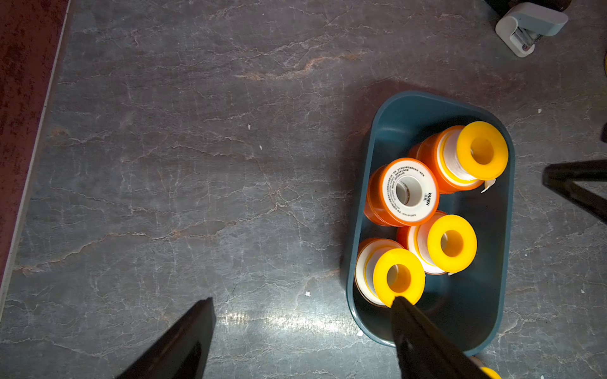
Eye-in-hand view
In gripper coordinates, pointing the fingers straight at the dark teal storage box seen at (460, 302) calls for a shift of 18.9 centimetres right and 13.9 centimetres down.
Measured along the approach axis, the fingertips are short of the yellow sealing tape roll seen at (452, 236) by 13.0 centimetres.
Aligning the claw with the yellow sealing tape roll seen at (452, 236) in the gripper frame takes 17.1 centimetres right and 6.6 centimetres down.
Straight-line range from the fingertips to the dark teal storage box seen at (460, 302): 25.7 centimetres.
